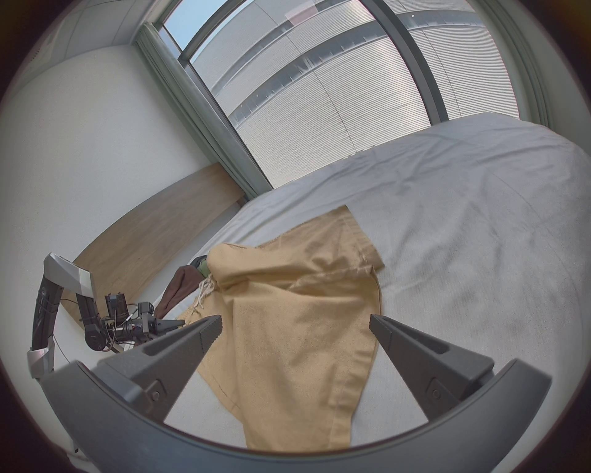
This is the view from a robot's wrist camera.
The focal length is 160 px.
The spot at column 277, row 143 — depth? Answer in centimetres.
~113.5 cm
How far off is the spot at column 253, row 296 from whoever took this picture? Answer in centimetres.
~23.8 cm
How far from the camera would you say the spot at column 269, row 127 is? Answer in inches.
~42.2 in
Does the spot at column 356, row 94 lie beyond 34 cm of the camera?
yes
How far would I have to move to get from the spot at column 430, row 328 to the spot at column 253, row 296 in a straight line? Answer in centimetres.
~23.3 cm
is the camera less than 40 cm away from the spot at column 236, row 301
yes
